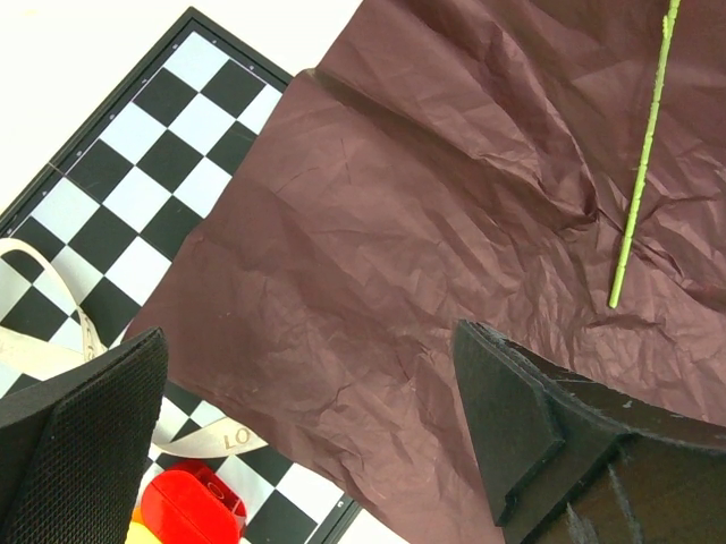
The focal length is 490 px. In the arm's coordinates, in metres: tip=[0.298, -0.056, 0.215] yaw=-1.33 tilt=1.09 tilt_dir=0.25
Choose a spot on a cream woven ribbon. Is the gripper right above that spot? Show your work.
Cream woven ribbon: pixel (33, 356)
Spot straight below the gripper: (320, 360)
Gap right in the picture ≈ -0.189 m
Gap up in the picture ≈ 0.000 m
Picture right, in the arm's axes = (cos(yaw), sin(yaw)) = (cos(-1.33), sin(-1.33)) = (0.238, -0.971)
Picture up, in the arm's axes = (-sin(yaw), cos(yaw)) = (0.971, 0.238)
Move = gap right × picture right + gap up × picture up = -0.189 × (0.238, -0.971) + 0.000 × (0.971, 0.238) = (-0.045, 0.184) m
New position = tip + move = (0.298, -0.056) + (-0.045, 0.184) = (0.253, 0.128) m
Distance to move = √((-0.045)² + 0.184²) = 0.189 m
Lined up (within 0.02 m)? 0.189 ≥ 0.02, so no
